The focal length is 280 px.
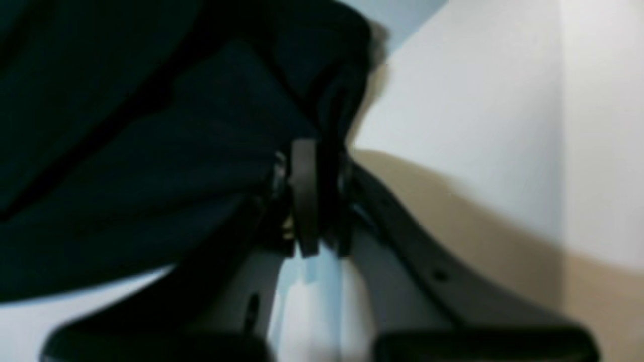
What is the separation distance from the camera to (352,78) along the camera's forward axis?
0.369ft

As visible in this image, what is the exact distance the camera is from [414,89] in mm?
117

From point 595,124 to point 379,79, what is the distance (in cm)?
8.9

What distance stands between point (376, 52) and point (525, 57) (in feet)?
0.204

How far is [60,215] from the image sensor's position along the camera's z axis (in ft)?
0.416

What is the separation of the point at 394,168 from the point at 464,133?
0.105 feet

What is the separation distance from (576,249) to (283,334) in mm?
119

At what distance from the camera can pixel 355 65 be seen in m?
0.114

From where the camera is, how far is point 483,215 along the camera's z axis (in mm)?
109

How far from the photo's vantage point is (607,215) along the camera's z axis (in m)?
0.105

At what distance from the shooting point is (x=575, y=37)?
0.377ft

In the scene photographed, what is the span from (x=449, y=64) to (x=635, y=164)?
83 millimetres

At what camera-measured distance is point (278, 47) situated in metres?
0.120

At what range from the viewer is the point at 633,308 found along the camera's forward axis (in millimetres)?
101

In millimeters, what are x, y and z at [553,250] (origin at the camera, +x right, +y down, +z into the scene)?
(89, 26, 105)

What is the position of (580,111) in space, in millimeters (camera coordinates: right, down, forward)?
(105, -29, 111)

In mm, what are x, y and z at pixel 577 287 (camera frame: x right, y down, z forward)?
(97, 40, 103)
